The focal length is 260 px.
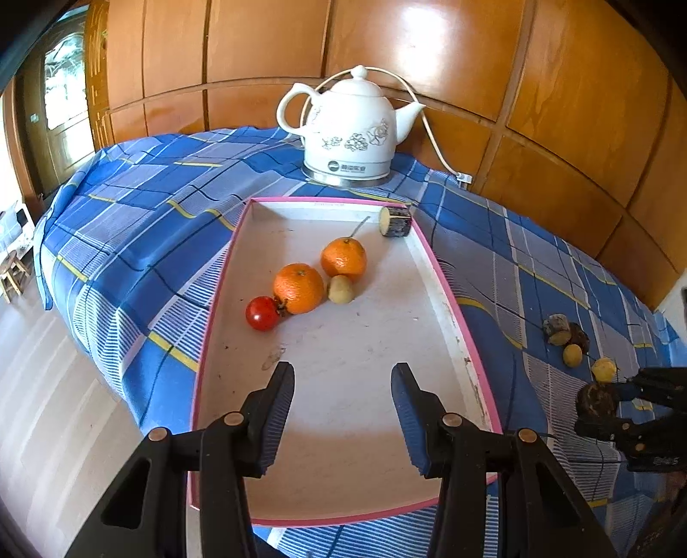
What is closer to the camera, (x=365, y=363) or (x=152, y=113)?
(x=365, y=363)

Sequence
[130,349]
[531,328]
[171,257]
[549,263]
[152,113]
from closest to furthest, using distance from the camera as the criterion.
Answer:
[130,349], [171,257], [531,328], [549,263], [152,113]

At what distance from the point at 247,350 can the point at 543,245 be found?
1.663 ft

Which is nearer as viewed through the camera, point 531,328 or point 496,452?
point 496,452

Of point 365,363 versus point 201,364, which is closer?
point 201,364

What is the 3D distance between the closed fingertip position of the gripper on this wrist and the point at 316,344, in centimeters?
6.7

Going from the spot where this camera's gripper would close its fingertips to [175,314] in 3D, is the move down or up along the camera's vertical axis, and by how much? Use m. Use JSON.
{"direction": "up", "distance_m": 0.022}

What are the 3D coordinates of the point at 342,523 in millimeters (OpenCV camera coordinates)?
(1, 110, 95)

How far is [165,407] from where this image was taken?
150 mm

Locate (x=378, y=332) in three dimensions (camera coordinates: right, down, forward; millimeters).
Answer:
(29, 26, 208)

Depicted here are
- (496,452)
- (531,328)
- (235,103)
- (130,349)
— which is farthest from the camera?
(235,103)

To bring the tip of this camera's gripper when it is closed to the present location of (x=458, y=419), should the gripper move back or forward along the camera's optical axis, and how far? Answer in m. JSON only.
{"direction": "back", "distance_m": 0.057}

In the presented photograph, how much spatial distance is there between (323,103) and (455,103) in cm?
27.1

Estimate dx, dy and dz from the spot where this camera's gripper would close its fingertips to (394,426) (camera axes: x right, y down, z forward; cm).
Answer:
(3.5, 5.0, 2.8)

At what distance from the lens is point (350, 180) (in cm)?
37.4

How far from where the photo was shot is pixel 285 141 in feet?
1.65

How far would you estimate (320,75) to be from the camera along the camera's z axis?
417mm

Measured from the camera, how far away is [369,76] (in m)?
0.39

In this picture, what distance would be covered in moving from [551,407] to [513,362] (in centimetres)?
7.9

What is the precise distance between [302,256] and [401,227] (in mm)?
113

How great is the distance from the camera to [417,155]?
0.49 meters

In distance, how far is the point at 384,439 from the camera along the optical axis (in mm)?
153

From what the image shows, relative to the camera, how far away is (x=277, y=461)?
0.14 metres

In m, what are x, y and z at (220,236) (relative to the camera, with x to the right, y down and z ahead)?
(-0.134, -0.070, 0.266)

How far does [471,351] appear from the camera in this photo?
0.574 ft

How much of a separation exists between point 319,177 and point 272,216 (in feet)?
0.45

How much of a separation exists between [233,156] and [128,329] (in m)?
0.42
